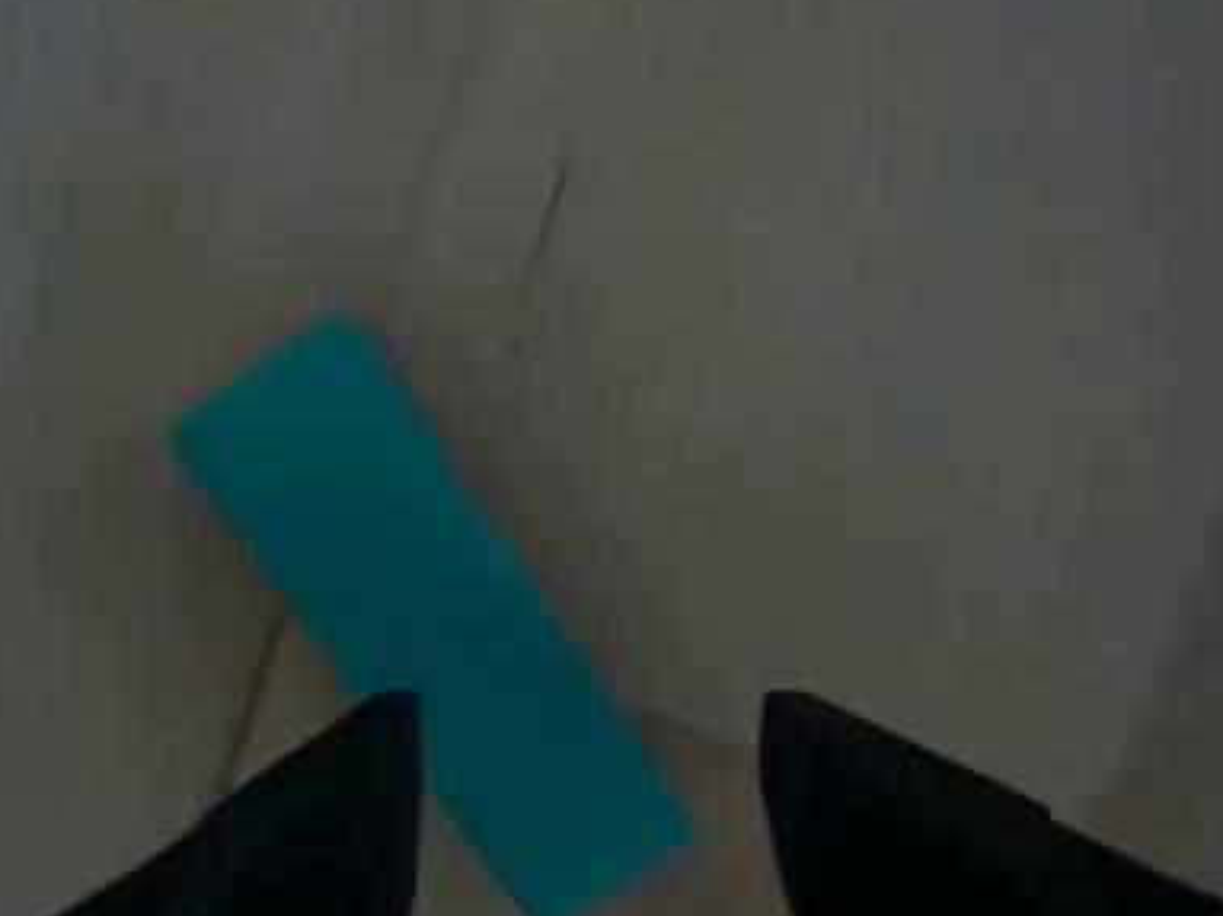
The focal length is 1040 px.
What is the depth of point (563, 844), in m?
0.12
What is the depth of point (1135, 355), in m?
0.13
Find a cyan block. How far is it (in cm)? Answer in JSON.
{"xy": [426, 617], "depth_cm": 12.1}
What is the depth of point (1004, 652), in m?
0.14
